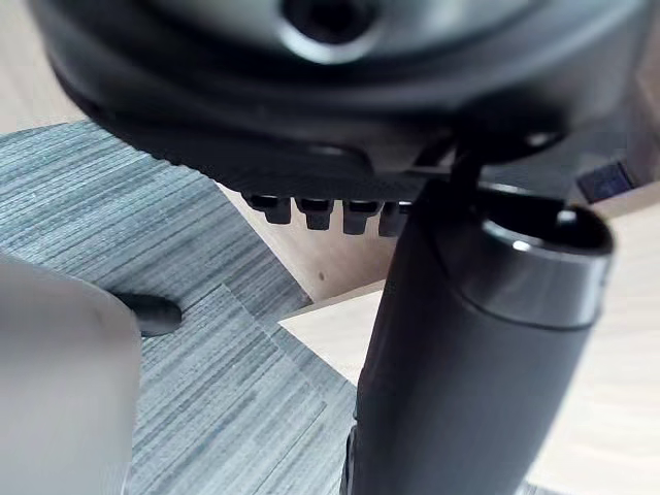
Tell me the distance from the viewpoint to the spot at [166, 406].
50.3 cm.
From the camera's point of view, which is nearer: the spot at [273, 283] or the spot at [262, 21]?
The spot at [262, 21].
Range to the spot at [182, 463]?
49.7 cm.
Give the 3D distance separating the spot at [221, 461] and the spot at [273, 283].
32.3 cm.
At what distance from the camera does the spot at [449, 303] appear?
4.8 cm.
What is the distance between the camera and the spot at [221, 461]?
52.5 cm.
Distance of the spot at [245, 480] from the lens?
53.8 cm.
